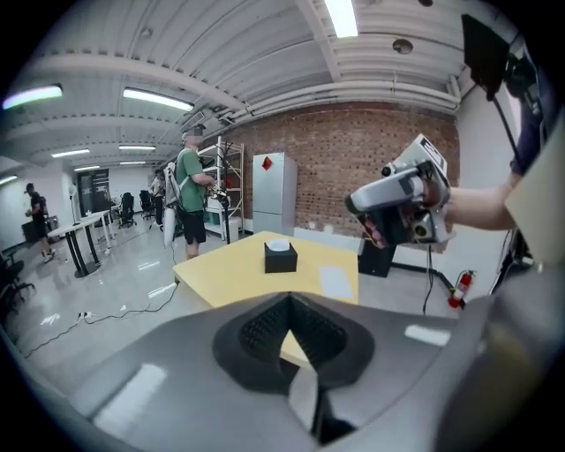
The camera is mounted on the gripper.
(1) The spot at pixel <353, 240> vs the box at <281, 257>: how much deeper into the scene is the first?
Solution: 1.53 meters
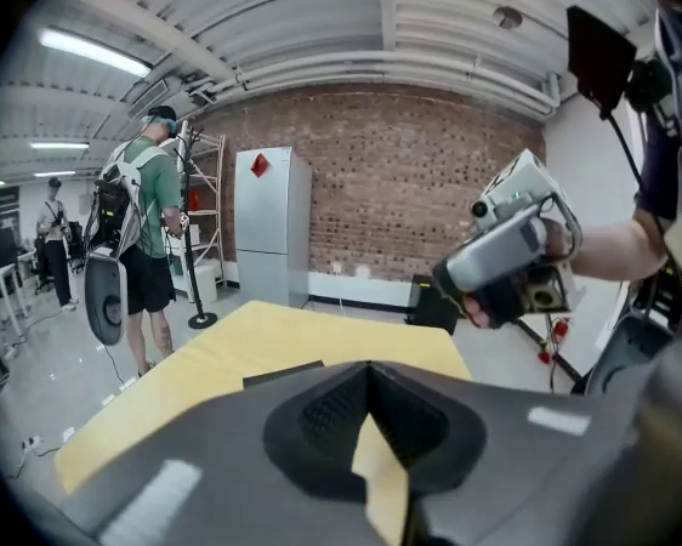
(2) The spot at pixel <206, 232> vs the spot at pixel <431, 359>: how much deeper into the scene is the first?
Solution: 1.91 meters
